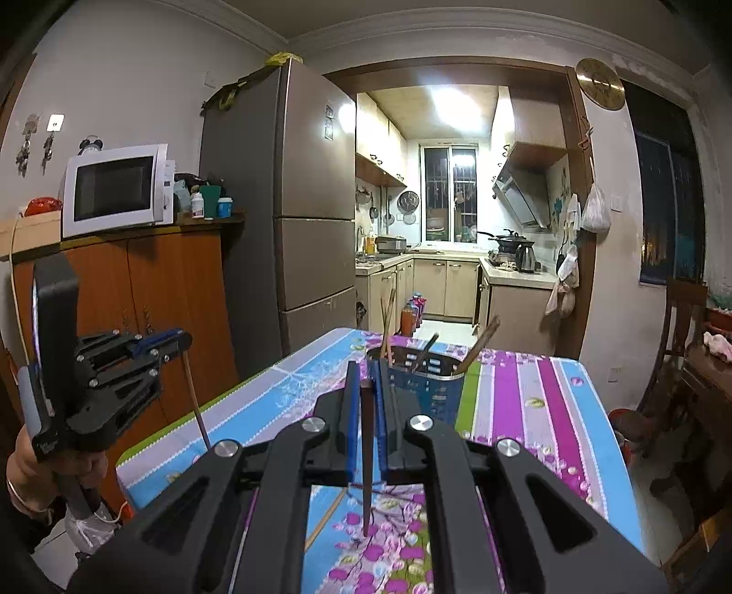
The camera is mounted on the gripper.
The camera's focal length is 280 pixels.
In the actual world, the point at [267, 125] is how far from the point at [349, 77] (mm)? 917
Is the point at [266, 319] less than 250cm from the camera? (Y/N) Y
